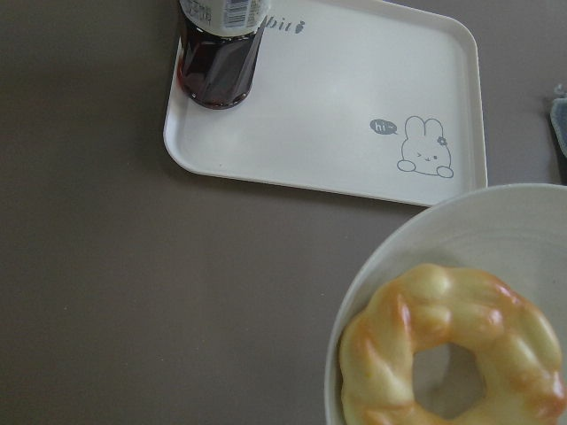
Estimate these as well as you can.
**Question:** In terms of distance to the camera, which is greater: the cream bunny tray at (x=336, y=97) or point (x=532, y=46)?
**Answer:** Point (x=532, y=46)

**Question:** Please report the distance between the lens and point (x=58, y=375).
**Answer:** About 11.5 in

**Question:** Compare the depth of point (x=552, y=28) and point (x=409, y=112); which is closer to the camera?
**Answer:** Point (x=409, y=112)

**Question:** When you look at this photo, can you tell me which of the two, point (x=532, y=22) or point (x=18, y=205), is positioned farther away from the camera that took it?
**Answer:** Point (x=532, y=22)

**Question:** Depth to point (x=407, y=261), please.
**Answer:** About 7.7 in

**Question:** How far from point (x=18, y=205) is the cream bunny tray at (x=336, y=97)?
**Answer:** About 11.5 in

